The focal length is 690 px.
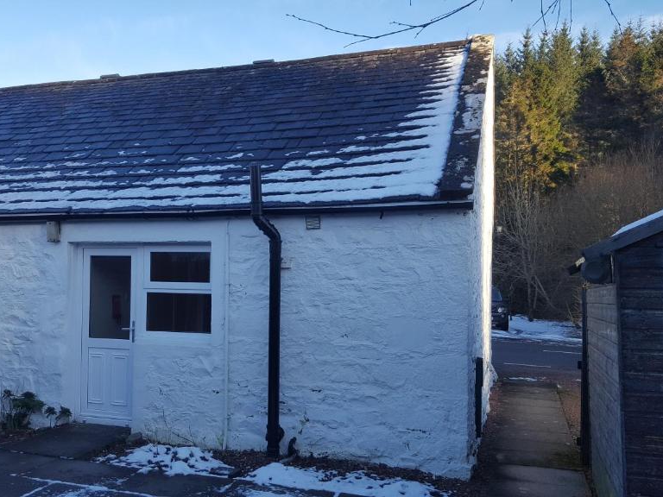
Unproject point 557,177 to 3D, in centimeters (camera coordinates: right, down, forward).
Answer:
(1288, -407, 3993)

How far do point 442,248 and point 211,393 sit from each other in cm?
300

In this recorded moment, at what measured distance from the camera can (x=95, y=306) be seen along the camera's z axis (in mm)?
8394

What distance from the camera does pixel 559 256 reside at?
108 ft

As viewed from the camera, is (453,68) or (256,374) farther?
(453,68)

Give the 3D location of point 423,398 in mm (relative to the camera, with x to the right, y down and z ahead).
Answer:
(908, 1486, 6859)

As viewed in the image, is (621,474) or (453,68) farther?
(453,68)

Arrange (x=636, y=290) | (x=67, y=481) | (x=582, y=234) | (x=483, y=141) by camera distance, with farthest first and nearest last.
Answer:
(x=582, y=234)
(x=483, y=141)
(x=67, y=481)
(x=636, y=290)

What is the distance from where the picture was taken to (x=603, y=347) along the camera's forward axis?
18.7ft

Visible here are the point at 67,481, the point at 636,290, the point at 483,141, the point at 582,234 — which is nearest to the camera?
the point at 636,290

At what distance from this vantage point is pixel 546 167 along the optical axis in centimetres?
3862

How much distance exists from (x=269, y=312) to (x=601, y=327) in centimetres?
324

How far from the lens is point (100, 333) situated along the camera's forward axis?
841 centimetres

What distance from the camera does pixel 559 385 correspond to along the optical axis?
43.4 ft

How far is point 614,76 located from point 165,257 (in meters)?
40.2

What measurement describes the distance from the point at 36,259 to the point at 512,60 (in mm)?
47073

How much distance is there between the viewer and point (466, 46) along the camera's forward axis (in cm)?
1085

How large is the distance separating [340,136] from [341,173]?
104cm

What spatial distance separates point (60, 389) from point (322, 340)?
11.2ft

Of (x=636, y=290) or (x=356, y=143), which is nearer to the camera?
(x=636, y=290)

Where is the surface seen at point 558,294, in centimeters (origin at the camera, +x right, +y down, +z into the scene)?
(1084, 221, 3350)

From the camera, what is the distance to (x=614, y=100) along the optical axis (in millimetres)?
42373

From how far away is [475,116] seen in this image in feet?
26.9
